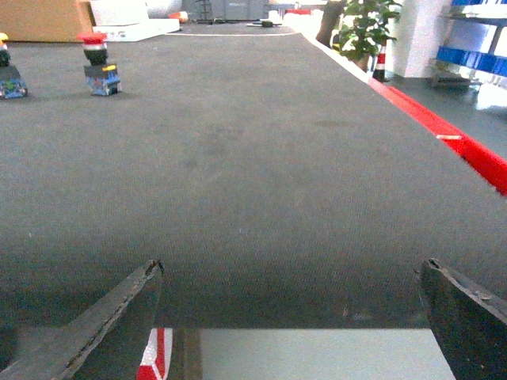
Operator: Is the target, the red strip @ (489, 165), left or right of where the fingers are?
Robot: right
Operator: Along the gripper's axis, how far is the red strip @ (489, 165) ahead of the jaws?
Robot: 19.7 cm
